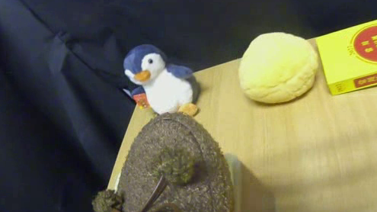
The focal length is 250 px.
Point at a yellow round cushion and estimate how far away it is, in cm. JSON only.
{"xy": [279, 66], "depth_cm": 44.0}
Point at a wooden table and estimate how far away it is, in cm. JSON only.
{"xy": [365, 159], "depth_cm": 35.4}
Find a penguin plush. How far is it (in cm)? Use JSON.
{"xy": [160, 81], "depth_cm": 56.8}
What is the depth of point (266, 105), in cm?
52.6
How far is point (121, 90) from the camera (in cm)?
98.9
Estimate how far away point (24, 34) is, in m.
0.649
